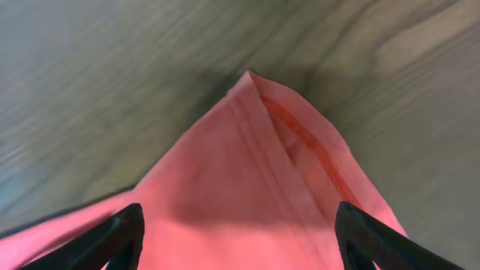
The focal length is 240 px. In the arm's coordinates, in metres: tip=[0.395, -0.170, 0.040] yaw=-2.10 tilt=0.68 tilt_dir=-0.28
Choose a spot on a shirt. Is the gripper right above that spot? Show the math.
Shirt: pixel (247, 172)
Where the gripper would land: (253, 212)
Offset right in the picture ≈ -0.004 m
Offset up in the picture ≈ 0.022 m
Picture right, in the arm's axes = (cos(yaw), sin(yaw)) = (cos(-2.10), sin(-2.10)) = (-0.505, -0.863)
Picture up, in the arm's axes = (-sin(yaw), cos(yaw)) = (0.863, -0.505)
Move = offset right × picture right + offset up × picture up = -0.004 × (-0.505, -0.863) + 0.022 × (0.863, -0.505) = (0.021, -0.008) m
Goal = tip + move = (0.395, -0.170) + (0.021, -0.008) = (0.416, -0.178) m
Length of the move = √(0.021² + (-0.008)²) = 0.022 m
Lined up (within 0.02 m)? 0.022 ≥ 0.02, so no
